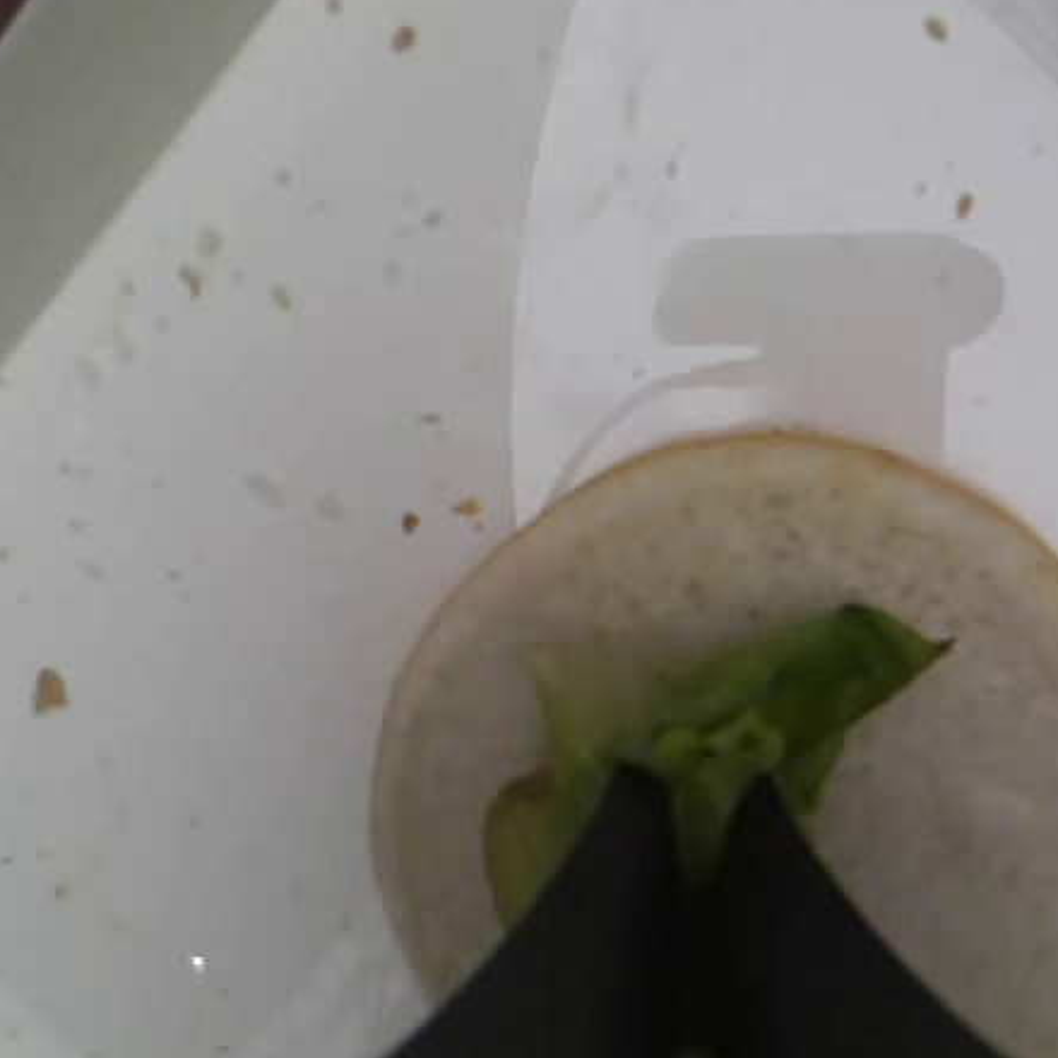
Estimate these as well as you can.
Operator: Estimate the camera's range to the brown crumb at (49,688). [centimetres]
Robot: 16.2cm.
